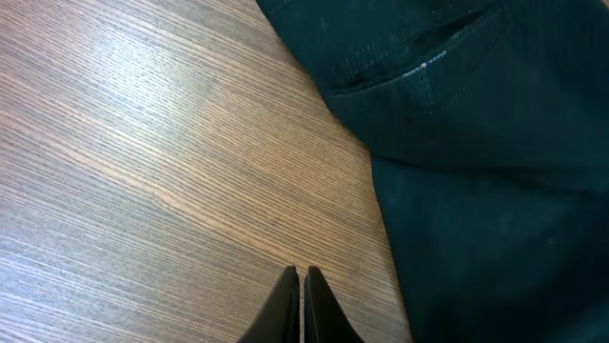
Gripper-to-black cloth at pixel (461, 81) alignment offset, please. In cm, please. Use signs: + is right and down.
+8.8, -4.2

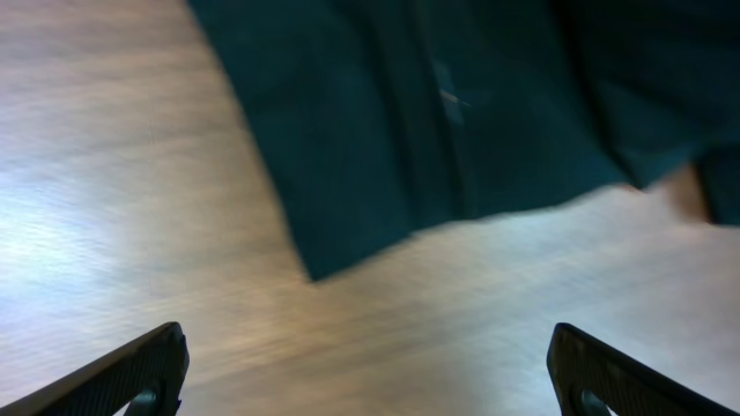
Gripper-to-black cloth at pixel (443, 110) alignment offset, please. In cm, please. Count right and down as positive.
+3.3, -3.8

